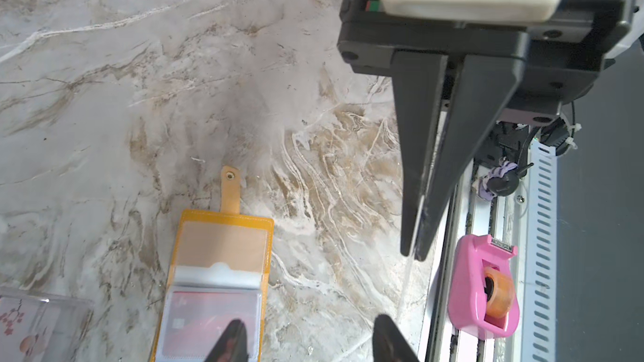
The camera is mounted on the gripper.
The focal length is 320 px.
Operator: Sideways move to line up with the open card holder near (224, 247), please. Use a full sentence.
Robot: Centering the tool tip on the open card holder near (224, 247) calls for a sideways translation of 9 centimetres left.
Operator: Tell me if the red card near (205, 320) is further right than the fingers.
Robot: Nope.
Operator: How far is it, along the gripper's heading, from the fingertips to the open card holder near (224, 247)? Use a full sentence.
Robot: Counting only the direction the gripper points, the open card holder near (224, 247) is ahead of the jaw tips by 21 centimetres.
